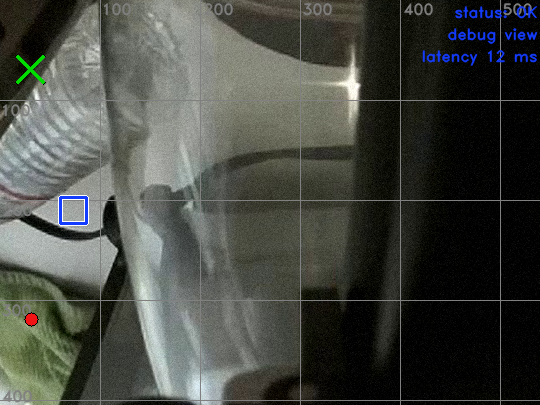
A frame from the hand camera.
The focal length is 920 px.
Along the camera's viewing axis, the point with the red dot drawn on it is 67.2 centimetres out.
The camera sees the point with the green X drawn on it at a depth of 33.7 centimetres.
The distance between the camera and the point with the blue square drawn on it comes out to 57.3 centimetres.
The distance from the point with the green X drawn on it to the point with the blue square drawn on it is 24.5 centimetres.
